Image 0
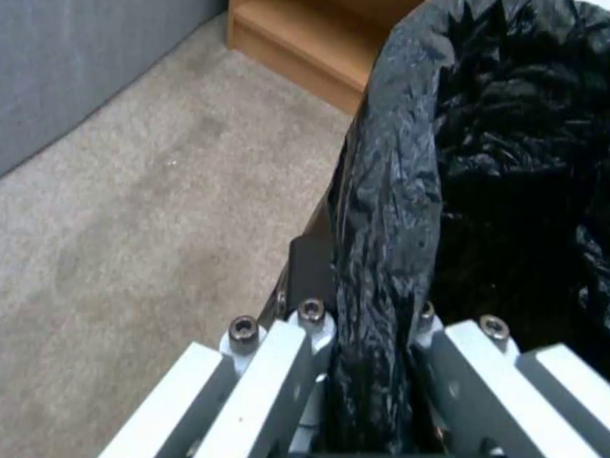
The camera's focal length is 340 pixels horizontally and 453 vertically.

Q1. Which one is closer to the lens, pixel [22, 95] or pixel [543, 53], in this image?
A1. pixel [543, 53]

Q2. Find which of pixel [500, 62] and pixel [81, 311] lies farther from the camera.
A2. pixel [81, 311]

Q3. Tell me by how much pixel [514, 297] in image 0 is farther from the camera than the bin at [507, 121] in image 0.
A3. 42 mm

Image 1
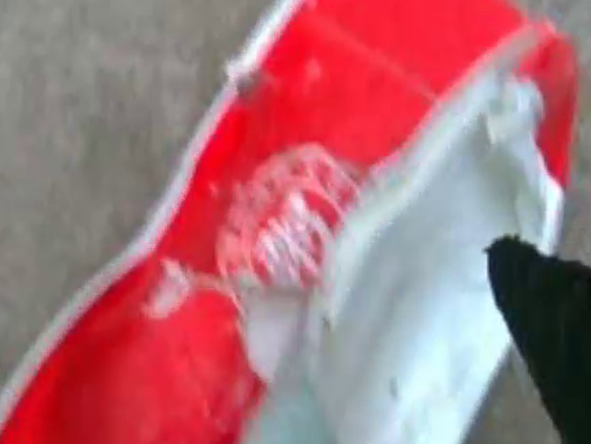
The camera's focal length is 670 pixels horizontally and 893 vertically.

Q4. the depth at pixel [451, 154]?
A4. 161 mm

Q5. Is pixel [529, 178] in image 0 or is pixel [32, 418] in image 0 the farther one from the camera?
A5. pixel [32, 418] in image 0

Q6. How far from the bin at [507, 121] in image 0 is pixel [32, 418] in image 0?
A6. 435 mm

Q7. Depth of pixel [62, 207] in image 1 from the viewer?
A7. 212 mm

